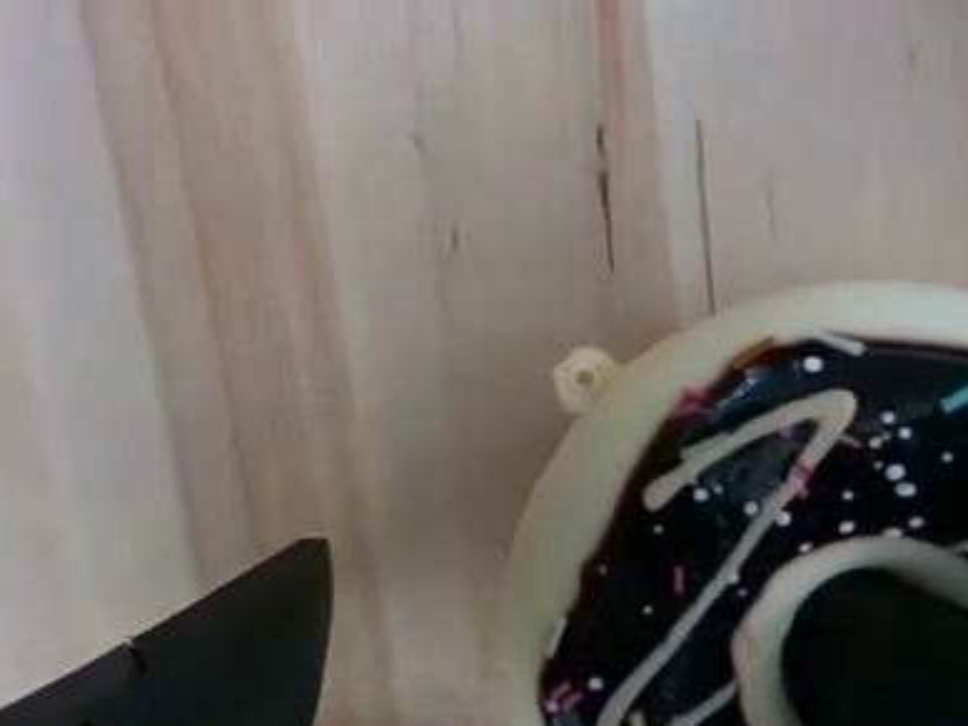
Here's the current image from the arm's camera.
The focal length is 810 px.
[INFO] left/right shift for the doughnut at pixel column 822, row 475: 2.2cm to the right
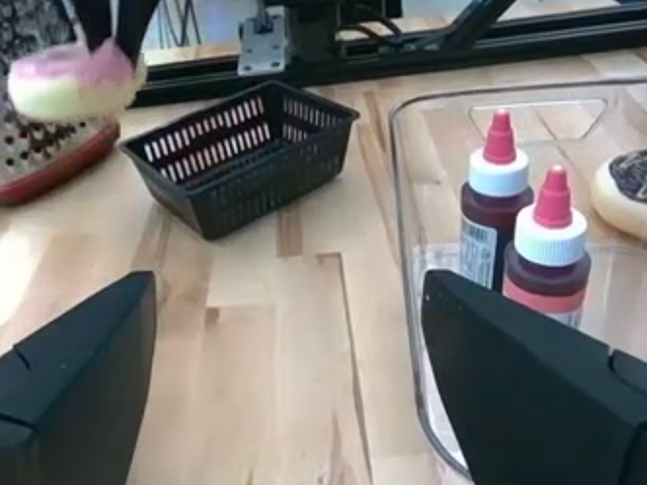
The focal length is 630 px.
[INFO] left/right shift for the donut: 9.3cm to the left
